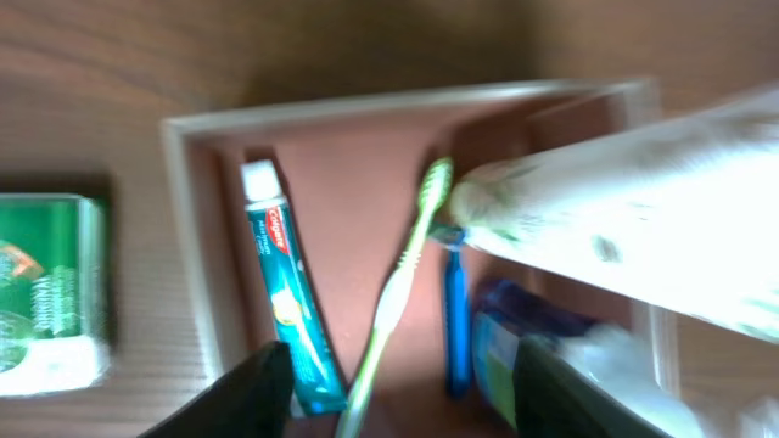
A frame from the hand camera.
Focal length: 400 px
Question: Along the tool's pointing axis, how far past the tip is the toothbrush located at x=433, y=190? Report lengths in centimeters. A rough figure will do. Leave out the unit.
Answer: 15

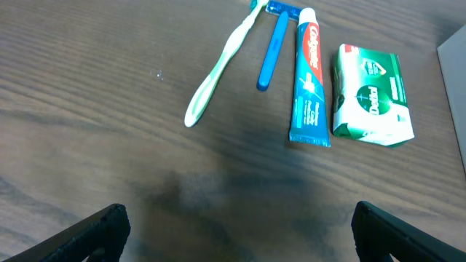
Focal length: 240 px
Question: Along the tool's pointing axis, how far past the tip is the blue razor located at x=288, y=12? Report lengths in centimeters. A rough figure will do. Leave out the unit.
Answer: 21

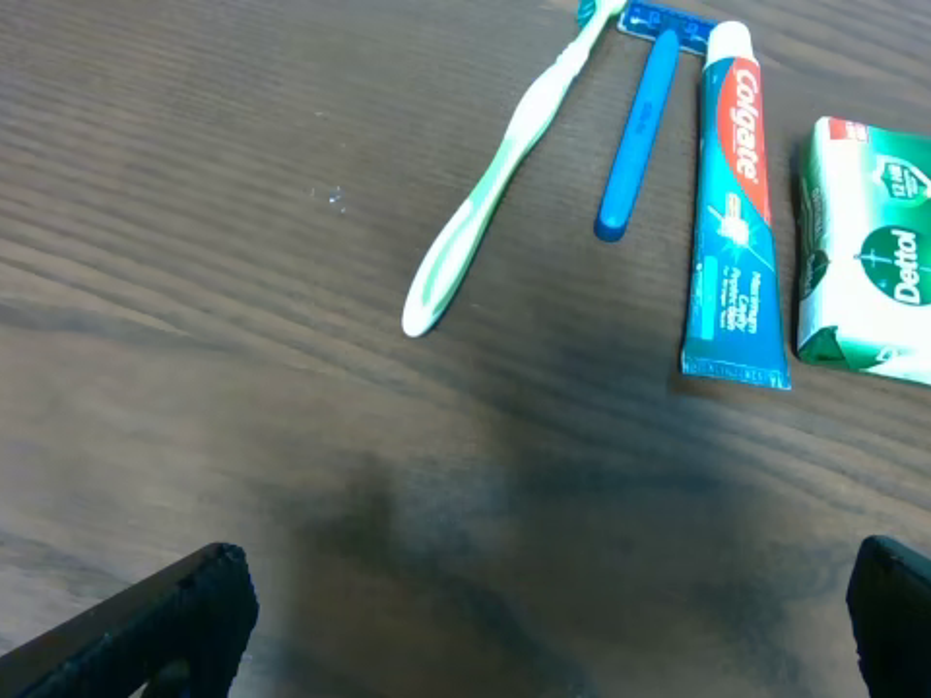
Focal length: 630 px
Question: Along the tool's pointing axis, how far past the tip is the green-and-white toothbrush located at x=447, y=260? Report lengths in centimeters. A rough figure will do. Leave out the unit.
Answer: 11

